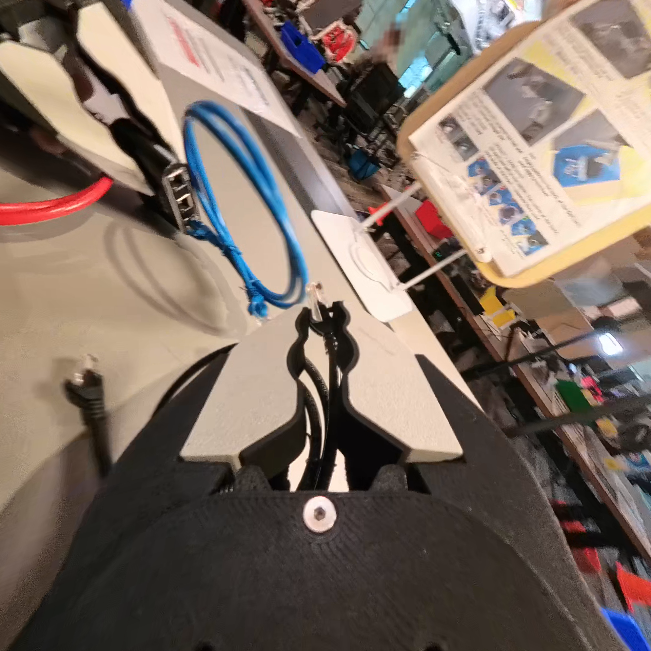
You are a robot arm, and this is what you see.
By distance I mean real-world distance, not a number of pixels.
| distance between the spot at pixel (81, 195) and the spot at pixel (646, 47) | 25.8 inches |
| estimated depth of the spot at pixel (620, 161) | 13.6 inches |
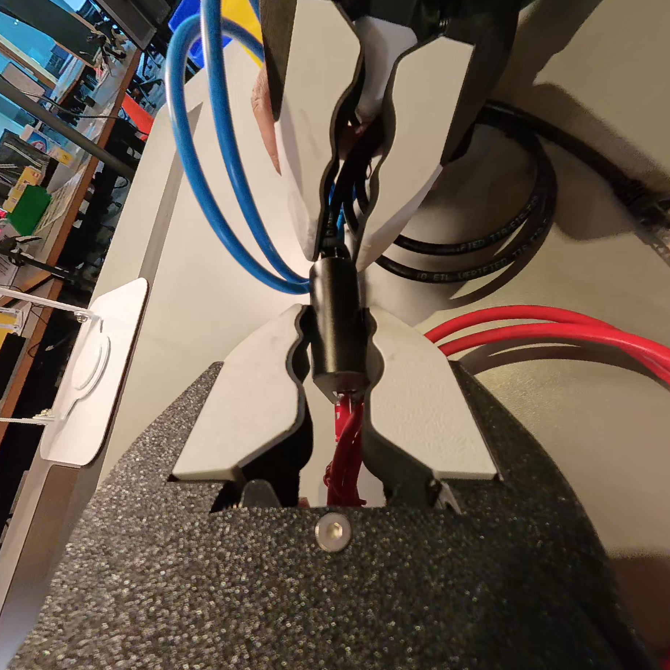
| distance between the grey table near (606, 456) and the switch near (336, 323) | 4.6 inches |
| estimated depth of the switch near (336, 323) | 4.5 inches |
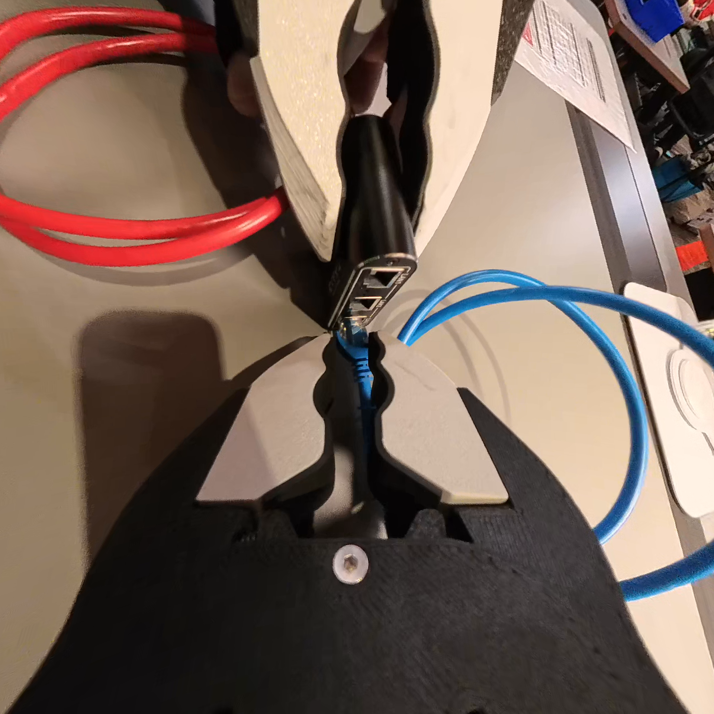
| distance between the switch near (370, 216) and the spot at pixel (539, 170) | 11.8 inches |
| estimated depth of the spot at pixel (629, 45) | 62.0 inches |
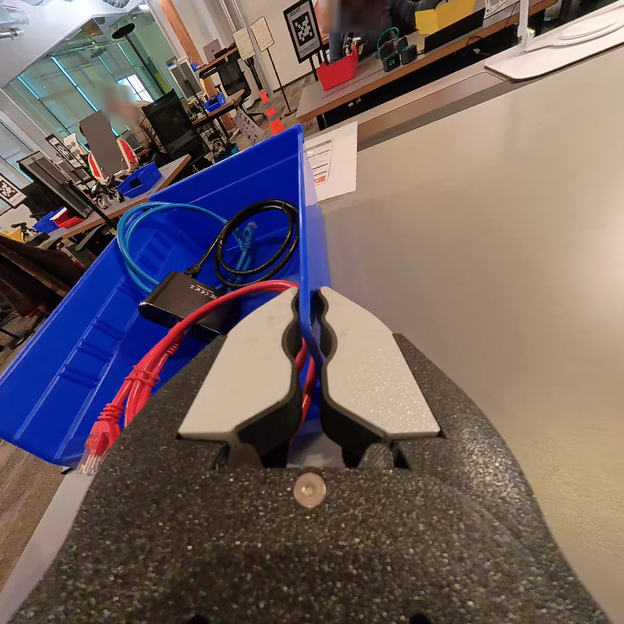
| distance between the spot at pixel (187, 367) and the white printed paper sheet near (332, 165) | 17.6 inches |
| estimated depth of the pale grey tabletop near (489, 270) | 8.0 inches |
